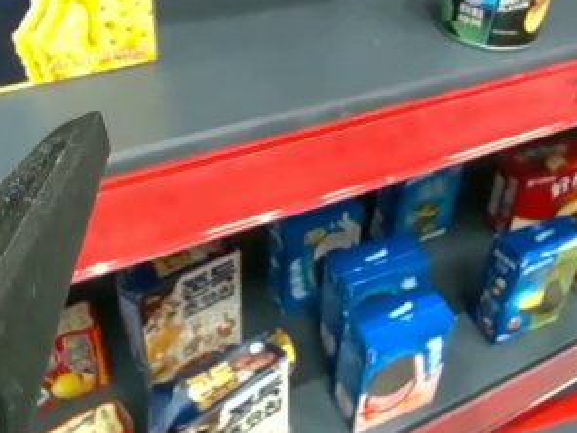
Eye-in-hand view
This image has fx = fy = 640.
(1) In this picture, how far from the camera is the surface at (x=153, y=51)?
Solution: 0.329 m.
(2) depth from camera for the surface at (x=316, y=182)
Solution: 0.304 m.
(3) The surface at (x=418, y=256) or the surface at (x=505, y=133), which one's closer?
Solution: The surface at (x=505, y=133).
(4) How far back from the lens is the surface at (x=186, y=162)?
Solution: 0.271 m.
